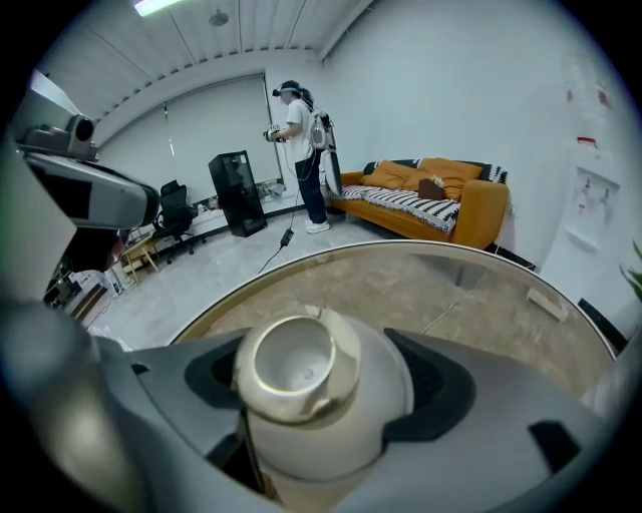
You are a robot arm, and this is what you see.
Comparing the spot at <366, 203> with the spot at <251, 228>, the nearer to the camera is the spot at <366, 203>.
